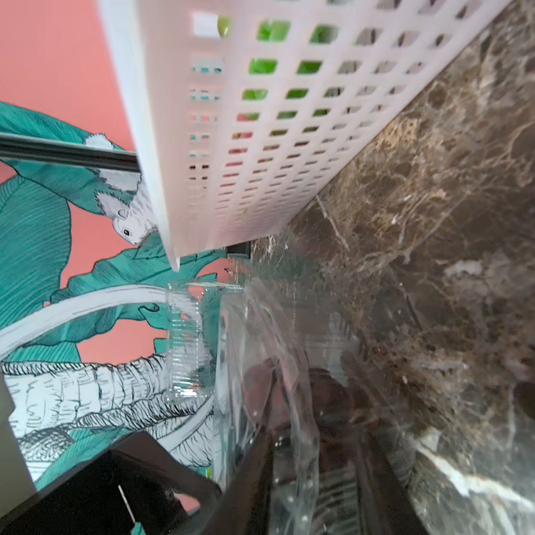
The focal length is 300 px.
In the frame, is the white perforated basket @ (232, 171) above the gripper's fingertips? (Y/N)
Y
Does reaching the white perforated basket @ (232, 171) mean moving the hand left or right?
Left
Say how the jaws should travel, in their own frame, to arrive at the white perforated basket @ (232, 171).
Left 1.4 in, up 2.6 in, forward 3.0 in
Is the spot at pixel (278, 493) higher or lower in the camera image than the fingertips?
Lower
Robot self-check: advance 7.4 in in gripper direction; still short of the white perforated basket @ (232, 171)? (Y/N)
N
